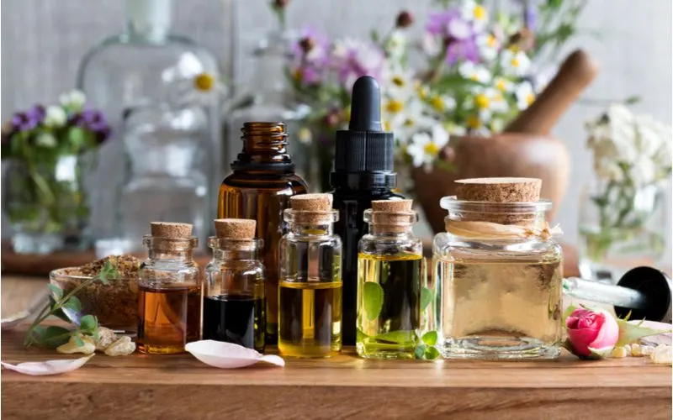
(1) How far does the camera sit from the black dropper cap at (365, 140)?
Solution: 52.1 centimetres.
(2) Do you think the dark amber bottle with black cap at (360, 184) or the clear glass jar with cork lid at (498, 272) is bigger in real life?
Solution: The dark amber bottle with black cap.
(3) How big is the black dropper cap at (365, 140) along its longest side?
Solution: 4.0 centimetres.
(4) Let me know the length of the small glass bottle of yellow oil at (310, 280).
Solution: 5.7 centimetres.
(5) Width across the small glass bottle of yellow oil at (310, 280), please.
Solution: 2.1 centimetres.
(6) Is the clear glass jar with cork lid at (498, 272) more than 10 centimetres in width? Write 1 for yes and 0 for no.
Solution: 0
